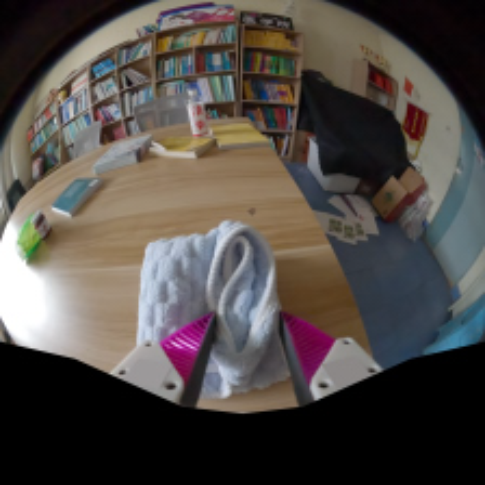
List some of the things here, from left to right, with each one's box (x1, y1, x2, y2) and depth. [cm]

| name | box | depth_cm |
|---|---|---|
| gray book stack | [93, 134, 152, 175] | 53.4 |
| gray chair | [134, 93, 188, 132] | 113.5 |
| yellow book | [152, 136, 214, 158] | 57.7 |
| white bottle | [186, 89, 210, 136] | 56.1 |
| yellow book | [212, 123, 271, 149] | 64.1 |
| black cloth | [297, 69, 411, 184] | 130.4 |

